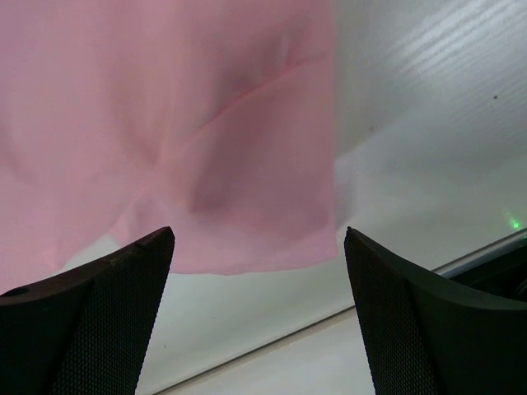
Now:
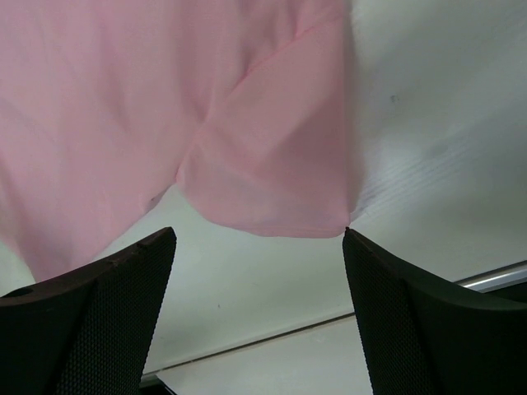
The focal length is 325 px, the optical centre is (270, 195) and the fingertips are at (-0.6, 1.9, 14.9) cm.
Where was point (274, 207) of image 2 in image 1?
[245, 246]
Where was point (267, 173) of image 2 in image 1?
[235, 214]
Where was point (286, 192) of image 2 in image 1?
[261, 231]
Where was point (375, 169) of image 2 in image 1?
[351, 195]
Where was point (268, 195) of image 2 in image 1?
[238, 235]
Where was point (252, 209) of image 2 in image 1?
[218, 251]
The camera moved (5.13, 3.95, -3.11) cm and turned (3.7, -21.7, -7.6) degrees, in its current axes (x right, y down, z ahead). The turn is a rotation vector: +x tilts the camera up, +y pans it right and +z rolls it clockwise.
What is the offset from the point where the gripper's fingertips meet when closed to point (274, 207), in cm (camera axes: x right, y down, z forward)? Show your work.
Same point in image 1: (245, 246)
Lens distortion: small
With the camera's turn undone = (245, 246) rotated by (-3.7, 21.7, 7.6) degrees = (363, 275)
Shift in x = 363 - 274 = 89 px
Pixels from centre = 363 - 270 = 93 px
Depth = (focal length * move right - pixels from centre * move ahead) / shift = (325 * 5.13 - 93 * (-3.11)) / 89 = (1667.25 - (-289.23)) / 89 = 1956.48 / 89 = 22.0 cm
Right of the camera = (x - centre x) * depth / focal length = (274 - 270) * 22.0 / 325 = 0.3 cm
Down from the camera = (y - centre y) * depth / focal length = (207 - 195) * 22.0 / 325 = 0.8 cm
From the fingertips = (right, down, depth) - fingertips = (0.3, 0.8, 22.0) - (-0.6, 1.9, 14.9) = (0.9, -1.1, 7.1) cm
Would closing now pinch that exact spot? no
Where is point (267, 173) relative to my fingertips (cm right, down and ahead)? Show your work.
Same point in image 1: (235, 214)
Lens distortion: small
With the camera's turn undone = (235, 214) rotated by (-3.7, 21.7, 7.6) degrees = (356, 240)
Shift in x = 356 - 267 = 89 px
Pixels from centre = 356 - 270 = 86 px
Depth = (focal length * move right - pixels from centre * move ahead) / shift = (325 * 5.13 - 86 * (-3.11)) / 89 = (1667.25 - (-267.46)) / 89 = 1934.71 / 89 = 21.7 cm
Right of the camera = (x - centre x) * depth / focal length = (267 - 270) * 21.7 / 325 = -0.2 cm
Down from the camera = (y - centre y) * depth / focal length = (173 - 195) * 21.7 / 325 = -1.5 cm
From the fingertips = (right, down, depth) - fingertips = (-0.2, -1.5, 21.7) - (-0.6, 1.9, 14.9) = (0.4, -3.4, 6.8) cm
Would closing now pinch that exact spot? no
